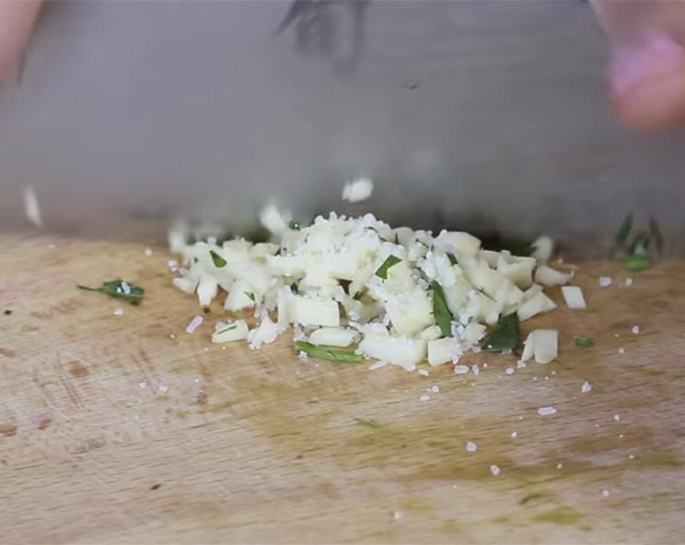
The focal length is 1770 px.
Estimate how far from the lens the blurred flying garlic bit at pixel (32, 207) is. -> 34.6 cm
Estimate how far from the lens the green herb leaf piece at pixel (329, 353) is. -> 31.4 cm
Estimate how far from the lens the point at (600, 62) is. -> 32.6 cm
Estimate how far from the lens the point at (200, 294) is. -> 32.8 cm
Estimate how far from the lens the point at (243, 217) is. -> 34.3 cm
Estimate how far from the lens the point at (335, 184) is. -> 34.0 cm
